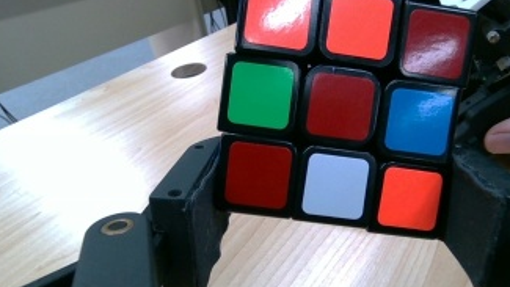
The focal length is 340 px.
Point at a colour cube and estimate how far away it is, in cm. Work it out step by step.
Position in the image: (346, 74)
Edges: (222, 88), (452, 123)
Span in pixels = sqrt((452 - 222)^2 + (123 - 88)^2) = 233 px
True span: about 6.0 cm
Depth = focal length * true span / span in pixels = 340 * 6.0 / 233 = 8.8 cm
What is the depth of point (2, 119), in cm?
129.7
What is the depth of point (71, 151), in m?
0.339
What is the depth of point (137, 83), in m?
0.455
